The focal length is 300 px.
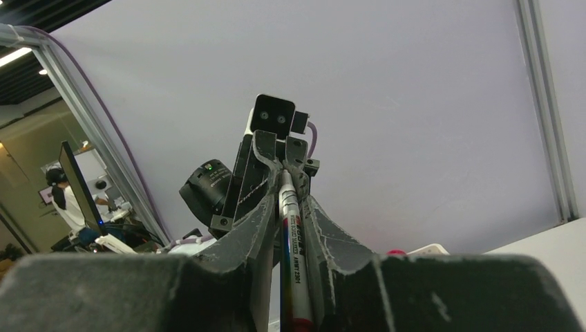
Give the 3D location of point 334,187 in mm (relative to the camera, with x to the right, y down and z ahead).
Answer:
(111, 54, 781)

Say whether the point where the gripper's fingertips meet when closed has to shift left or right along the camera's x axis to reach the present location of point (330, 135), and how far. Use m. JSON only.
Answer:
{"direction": "right", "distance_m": 0.098}

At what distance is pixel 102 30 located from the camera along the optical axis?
0.667m

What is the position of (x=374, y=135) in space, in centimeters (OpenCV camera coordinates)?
(20.7, -7.7, 74.2)

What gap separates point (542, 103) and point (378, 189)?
0.434 meters

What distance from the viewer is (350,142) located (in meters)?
0.746

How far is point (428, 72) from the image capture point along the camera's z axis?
2.293 feet

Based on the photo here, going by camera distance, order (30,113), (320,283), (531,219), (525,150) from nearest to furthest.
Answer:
1. (320,283)
2. (525,150)
3. (531,219)
4. (30,113)

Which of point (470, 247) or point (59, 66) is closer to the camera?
point (59, 66)

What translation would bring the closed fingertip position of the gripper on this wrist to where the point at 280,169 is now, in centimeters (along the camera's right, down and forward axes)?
(-0.5, -1.5, 4.2)

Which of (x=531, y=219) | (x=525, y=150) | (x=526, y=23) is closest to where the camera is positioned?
(x=526, y=23)

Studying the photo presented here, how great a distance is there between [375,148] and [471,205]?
31.6 centimetres

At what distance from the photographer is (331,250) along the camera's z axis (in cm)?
7.9

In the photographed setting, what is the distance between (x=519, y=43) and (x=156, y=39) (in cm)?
83.0

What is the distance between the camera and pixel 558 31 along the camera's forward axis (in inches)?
24.51

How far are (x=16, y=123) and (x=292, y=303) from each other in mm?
5339

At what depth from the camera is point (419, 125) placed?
2.413ft

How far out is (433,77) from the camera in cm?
70.2

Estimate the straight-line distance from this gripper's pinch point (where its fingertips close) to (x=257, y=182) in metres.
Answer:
0.104

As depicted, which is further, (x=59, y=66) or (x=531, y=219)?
(x=531, y=219)

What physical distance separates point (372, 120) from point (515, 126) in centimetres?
36.0

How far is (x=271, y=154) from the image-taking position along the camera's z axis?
24.4 centimetres

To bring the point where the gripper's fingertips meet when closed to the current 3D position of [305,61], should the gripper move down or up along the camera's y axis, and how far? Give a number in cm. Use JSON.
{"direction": "up", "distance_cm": 26.0}

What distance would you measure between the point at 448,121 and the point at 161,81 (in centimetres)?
70.1

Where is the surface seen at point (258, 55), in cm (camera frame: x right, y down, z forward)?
(-7.5, -25.6, 68.6)

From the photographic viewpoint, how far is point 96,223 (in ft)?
2.157
